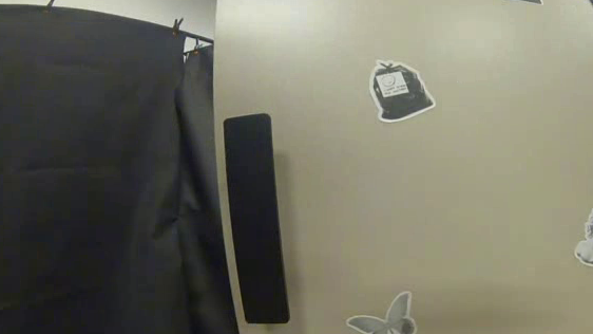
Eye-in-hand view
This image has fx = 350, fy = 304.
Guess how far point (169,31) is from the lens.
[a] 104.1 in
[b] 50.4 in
[b]

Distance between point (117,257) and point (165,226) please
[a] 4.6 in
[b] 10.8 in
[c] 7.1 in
[c]

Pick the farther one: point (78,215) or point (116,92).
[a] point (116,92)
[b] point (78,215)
[a]

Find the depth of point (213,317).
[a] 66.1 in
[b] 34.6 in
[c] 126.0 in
[b]

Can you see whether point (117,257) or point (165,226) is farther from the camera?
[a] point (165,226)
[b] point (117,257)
[a]

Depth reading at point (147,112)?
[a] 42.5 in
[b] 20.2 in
[a]

